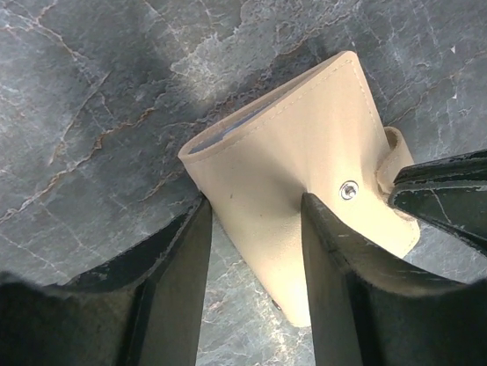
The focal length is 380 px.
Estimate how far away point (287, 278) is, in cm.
16.0
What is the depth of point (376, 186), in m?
0.160
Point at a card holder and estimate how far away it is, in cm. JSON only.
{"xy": [306, 142], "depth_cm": 13.9}
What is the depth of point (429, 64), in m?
0.176
